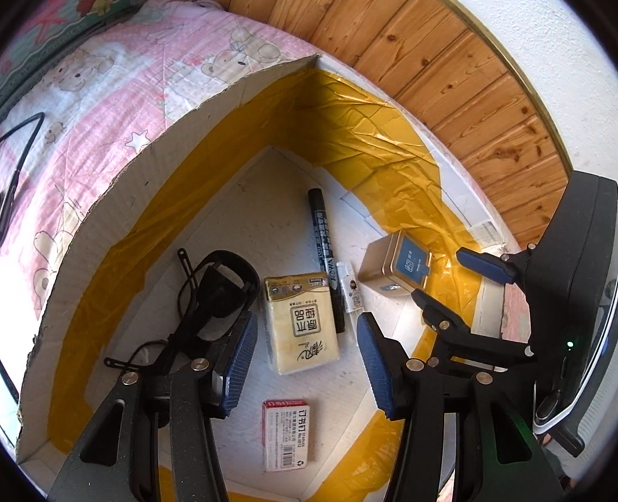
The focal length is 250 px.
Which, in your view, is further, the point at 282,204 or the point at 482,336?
the point at 282,204

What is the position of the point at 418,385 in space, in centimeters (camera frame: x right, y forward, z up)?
(3.5, 6.4, -4.3)

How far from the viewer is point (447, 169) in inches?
6.17

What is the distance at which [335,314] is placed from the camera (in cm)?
20.4

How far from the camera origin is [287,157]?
0.761 feet

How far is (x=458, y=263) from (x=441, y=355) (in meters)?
0.13

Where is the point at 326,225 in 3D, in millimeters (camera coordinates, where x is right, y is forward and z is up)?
(16, 220, 23)

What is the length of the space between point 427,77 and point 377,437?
1.580 ft

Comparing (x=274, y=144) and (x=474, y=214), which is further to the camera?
(x=274, y=144)

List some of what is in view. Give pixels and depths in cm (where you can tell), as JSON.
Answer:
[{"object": "yellow tissue pack", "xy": [303, 322], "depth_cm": 17.7}, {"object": "cardboard box", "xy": [122, 177], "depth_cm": 6.7}, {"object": "pink bear-print sheet", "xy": [90, 106]}]

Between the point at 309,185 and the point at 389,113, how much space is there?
4.38 inches

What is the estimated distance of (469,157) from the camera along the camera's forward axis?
15.11 inches

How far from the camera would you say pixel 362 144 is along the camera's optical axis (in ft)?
0.59

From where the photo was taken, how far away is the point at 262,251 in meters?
0.20

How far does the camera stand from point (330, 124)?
0.18 meters

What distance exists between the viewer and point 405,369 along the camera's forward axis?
0.239 ft

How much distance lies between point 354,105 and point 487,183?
0.43 m

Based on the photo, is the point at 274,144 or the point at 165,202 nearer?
the point at 165,202
